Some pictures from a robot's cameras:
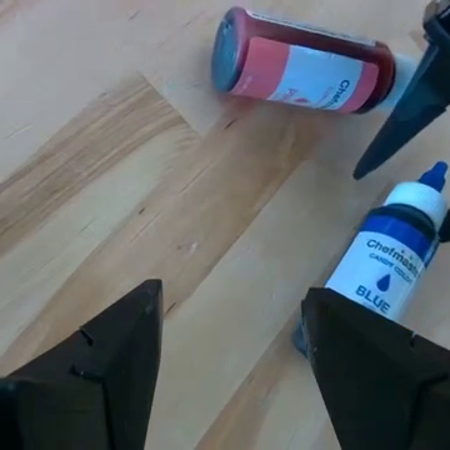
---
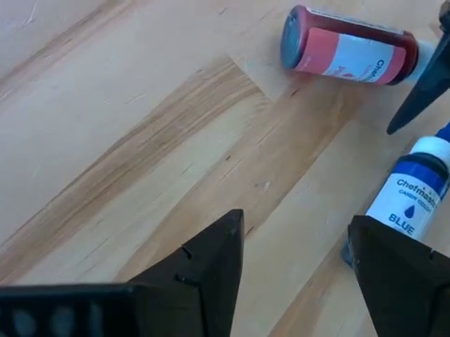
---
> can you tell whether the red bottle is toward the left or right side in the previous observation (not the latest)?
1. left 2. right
2. right
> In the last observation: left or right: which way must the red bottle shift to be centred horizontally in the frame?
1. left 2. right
1. left
